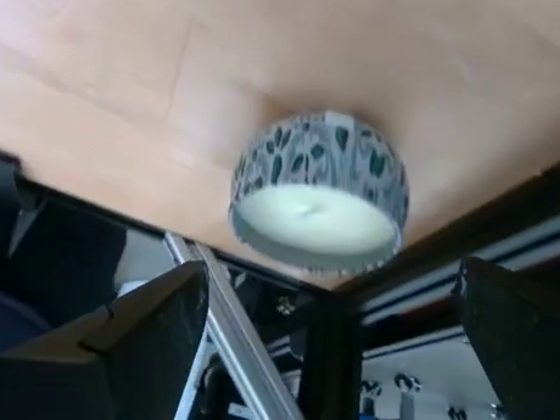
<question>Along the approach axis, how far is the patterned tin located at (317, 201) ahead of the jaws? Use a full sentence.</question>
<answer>The approach-axis offset between the TCP and the patterned tin located at (317, 201) is 2.0 cm.</answer>
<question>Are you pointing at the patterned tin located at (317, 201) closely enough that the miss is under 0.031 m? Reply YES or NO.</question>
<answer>YES</answer>
